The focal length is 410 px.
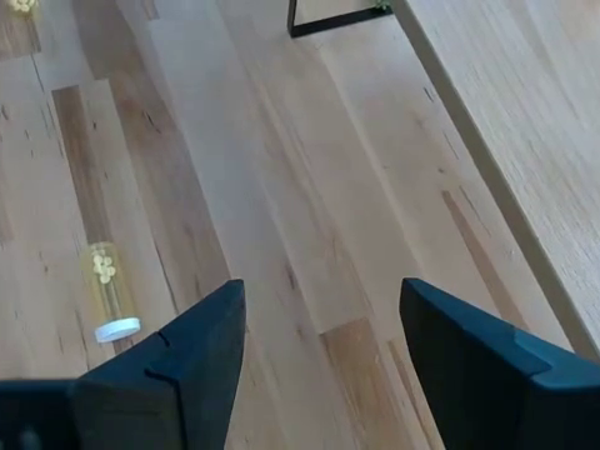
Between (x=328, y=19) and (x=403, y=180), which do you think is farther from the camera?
(x=328, y=19)

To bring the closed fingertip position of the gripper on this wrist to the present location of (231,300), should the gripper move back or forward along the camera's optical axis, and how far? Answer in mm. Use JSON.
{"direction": "back", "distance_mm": 20}

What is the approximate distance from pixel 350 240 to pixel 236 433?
155mm

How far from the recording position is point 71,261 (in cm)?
27.9

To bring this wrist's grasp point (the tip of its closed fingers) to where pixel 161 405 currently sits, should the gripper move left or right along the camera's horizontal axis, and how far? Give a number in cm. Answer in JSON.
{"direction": "left", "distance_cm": 2.7}

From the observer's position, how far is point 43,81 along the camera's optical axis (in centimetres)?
32.0

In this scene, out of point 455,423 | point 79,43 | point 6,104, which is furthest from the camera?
point 79,43

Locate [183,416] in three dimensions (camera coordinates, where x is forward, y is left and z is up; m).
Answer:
(0.060, 0.017, -0.029)

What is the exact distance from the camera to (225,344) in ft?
0.27

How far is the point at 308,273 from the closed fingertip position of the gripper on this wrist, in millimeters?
191

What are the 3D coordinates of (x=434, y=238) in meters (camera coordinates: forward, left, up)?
(0.321, -0.106, -0.010)

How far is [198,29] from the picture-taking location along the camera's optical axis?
35.3 centimetres

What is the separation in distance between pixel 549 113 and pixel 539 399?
0.550 ft

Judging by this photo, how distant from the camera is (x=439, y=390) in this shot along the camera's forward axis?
8.6 cm

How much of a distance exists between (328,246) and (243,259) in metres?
0.06

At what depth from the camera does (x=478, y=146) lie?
17.9cm

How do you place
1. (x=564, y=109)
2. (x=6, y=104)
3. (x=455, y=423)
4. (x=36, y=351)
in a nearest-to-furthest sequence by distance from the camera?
(x=455, y=423) → (x=564, y=109) → (x=36, y=351) → (x=6, y=104)

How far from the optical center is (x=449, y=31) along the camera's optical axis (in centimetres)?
19.2

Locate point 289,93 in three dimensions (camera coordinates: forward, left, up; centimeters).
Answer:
(34.4, 0.9, 11.2)

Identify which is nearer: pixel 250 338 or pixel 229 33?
pixel 250 338

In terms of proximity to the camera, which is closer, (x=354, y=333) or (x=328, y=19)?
(x=354, y=333)

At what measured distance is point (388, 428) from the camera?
27.4 cm

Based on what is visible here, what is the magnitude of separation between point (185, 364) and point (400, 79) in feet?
1.16

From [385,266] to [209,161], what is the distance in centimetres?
15.8

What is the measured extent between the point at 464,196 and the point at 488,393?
290 millimetres

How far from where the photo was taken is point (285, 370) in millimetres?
276

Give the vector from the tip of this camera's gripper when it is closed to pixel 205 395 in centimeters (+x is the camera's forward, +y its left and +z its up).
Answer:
(-3.9, 2.5, -1.1)
